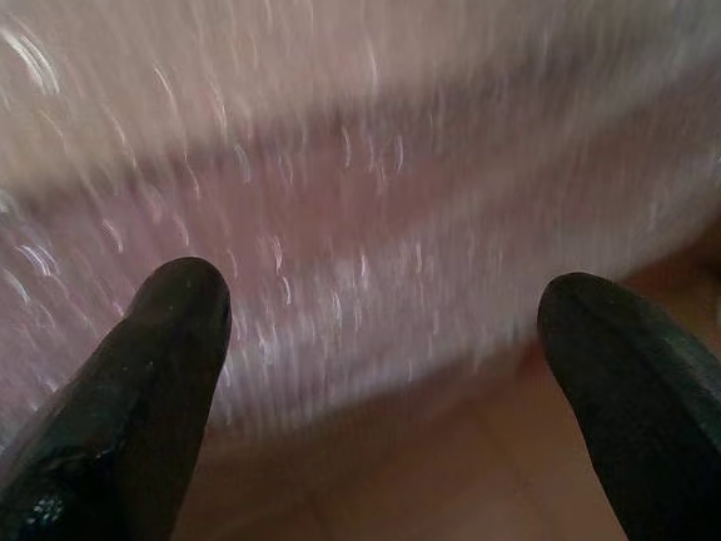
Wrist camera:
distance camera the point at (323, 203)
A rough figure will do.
~16 centimeters
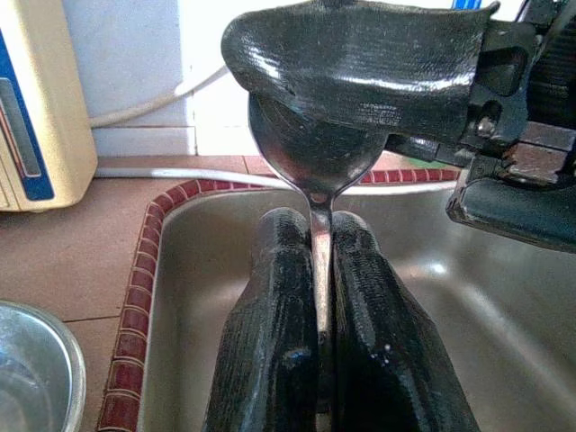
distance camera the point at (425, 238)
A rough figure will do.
~49 centimeters
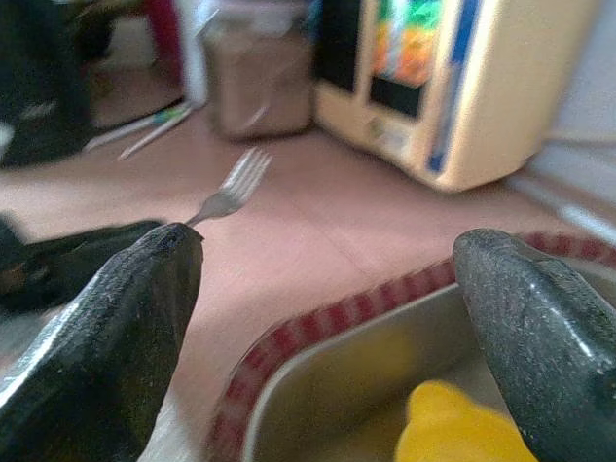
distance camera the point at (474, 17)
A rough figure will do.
~26 centimeters
